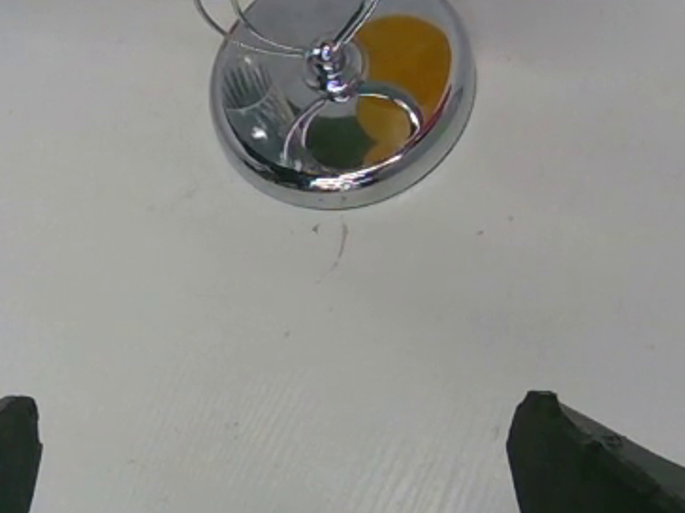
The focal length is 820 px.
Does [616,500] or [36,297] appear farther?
[36,297]

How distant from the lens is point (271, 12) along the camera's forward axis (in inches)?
18.51

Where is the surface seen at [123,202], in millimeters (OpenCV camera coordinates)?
(-128, -31, 468)

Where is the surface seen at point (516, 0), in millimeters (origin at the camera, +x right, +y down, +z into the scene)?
(95, -141, 467)

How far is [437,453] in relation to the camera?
0.39 m

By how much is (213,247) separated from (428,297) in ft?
0.40

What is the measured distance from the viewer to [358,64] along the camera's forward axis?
1.455 feet

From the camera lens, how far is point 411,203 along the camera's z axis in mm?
436

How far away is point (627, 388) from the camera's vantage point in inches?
15.14

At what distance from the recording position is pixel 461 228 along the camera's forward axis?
1.399 feet

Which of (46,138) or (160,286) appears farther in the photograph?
(46,138)

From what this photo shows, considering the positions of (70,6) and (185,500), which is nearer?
(185,500)

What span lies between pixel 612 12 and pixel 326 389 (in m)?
0.25

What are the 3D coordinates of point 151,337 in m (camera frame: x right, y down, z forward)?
(-0.105, 0.044, 0.436)

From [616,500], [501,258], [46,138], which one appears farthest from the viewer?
[46,138]

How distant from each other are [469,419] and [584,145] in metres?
0.15

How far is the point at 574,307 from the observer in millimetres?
402

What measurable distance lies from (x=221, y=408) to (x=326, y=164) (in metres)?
0.14

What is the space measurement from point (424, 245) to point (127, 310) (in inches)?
6.56

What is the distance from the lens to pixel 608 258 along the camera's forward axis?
40.8cm

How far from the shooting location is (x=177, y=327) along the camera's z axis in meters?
0.44

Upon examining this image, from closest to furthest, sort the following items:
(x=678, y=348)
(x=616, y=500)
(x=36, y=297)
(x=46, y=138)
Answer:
(x=616, y=500)
(x=678, y=348)
(x=36, y=297)
(x=46, y=138)

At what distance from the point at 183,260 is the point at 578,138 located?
0.22m
